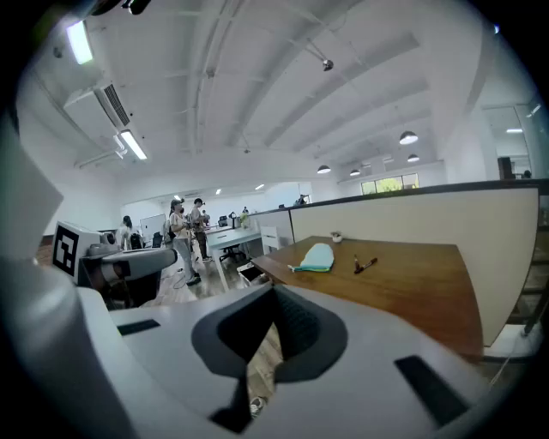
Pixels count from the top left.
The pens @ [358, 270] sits 0.4 meters from the camera.
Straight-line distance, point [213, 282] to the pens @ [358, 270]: 2.3 meters.
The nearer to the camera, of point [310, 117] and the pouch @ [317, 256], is the pouch @ [317, 256].
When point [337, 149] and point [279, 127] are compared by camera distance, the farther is point [337, 149].
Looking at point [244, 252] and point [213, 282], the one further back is point [244, 252].
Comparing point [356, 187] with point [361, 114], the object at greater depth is point [356, 187].
